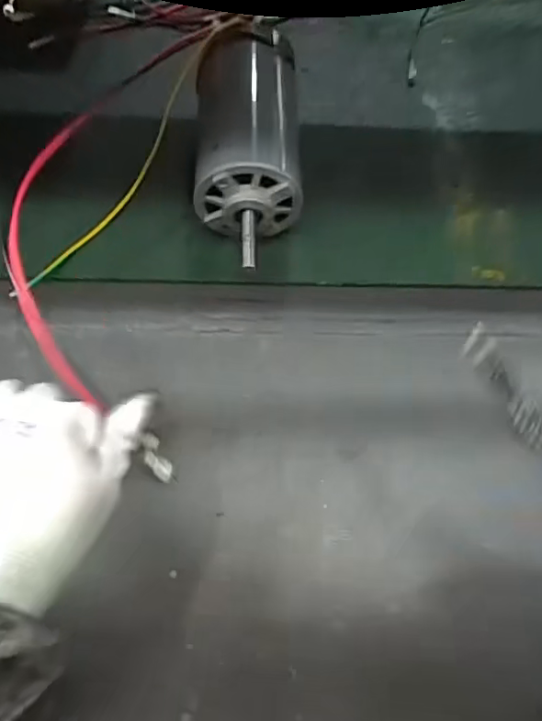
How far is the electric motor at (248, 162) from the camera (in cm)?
43.1
